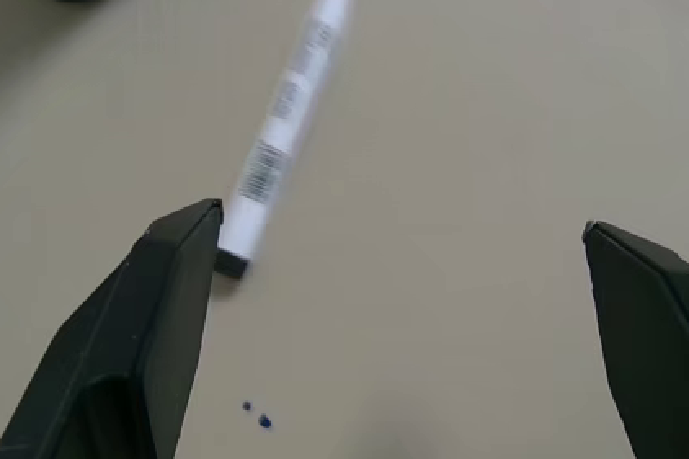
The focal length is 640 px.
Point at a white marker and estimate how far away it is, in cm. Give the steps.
Pixel: (291, 111)
Edges: (269, 110), (307, 126)
Span in pixels = sqrt((307 - 269)^2 + (126 - 110)^2) = 41 px
Real span: about 1.5 cm
Distance = focal length * real span / span in pixels = 640 * 1.5 / 41 = 23.4 cm
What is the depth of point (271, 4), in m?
0.24
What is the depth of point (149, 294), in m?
0.09
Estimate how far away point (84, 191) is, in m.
0.23
